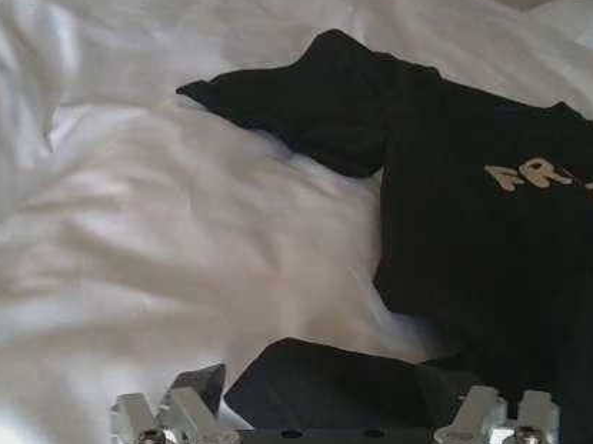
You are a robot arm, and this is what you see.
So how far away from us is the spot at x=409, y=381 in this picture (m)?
0.245 metres.
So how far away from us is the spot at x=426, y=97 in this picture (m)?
0.578 metres.
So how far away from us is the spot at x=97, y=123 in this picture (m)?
0.400 metres.
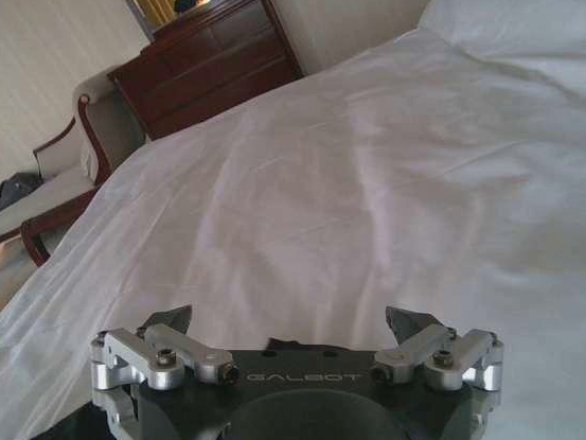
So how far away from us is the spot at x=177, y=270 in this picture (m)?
0.594 metres.
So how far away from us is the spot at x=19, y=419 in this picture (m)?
0.469 metres.
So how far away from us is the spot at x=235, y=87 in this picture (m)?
2.648 metres.
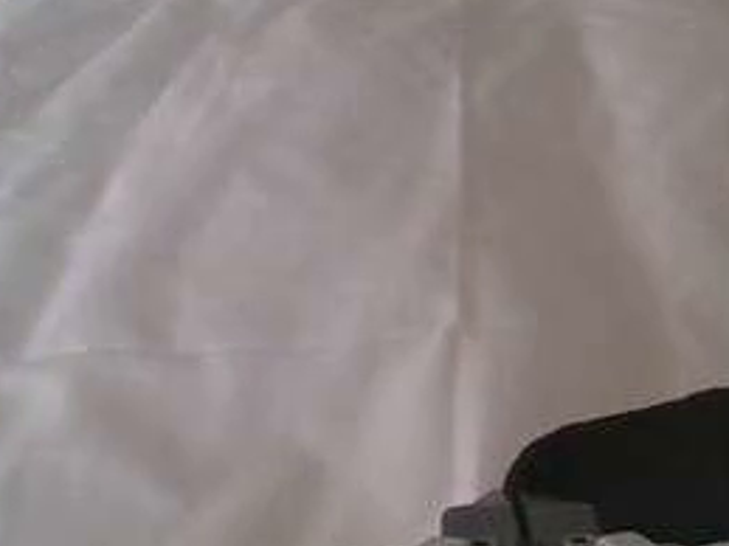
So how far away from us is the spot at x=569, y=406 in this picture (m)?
0.484 metres.
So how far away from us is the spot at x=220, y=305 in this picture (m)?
0.564 metres.
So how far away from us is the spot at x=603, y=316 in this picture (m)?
0.541 metres.
